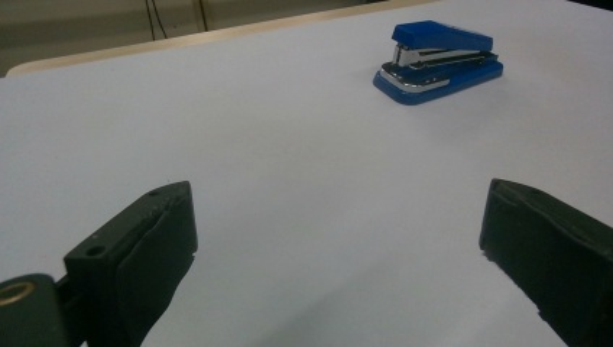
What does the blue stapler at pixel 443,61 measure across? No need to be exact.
I'd say 7cm.
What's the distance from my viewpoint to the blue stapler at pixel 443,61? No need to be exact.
Roughly 29cm from the viewpoint.
